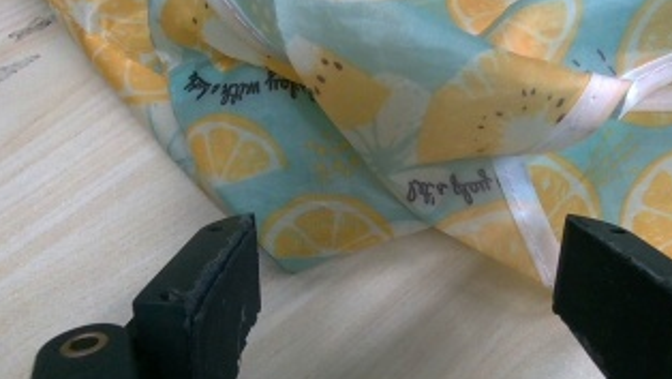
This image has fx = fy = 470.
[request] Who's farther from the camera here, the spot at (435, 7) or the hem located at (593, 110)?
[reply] It's the spot at (435, 7).
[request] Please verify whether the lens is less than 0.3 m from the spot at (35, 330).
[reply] yes
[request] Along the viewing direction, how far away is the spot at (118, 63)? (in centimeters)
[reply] Close to 14.8 cm.
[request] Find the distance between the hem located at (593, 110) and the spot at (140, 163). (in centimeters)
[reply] About 12.8 cm.
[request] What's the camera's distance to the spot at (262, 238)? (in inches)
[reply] Around 5.0 in.
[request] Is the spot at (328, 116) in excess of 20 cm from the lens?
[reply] no
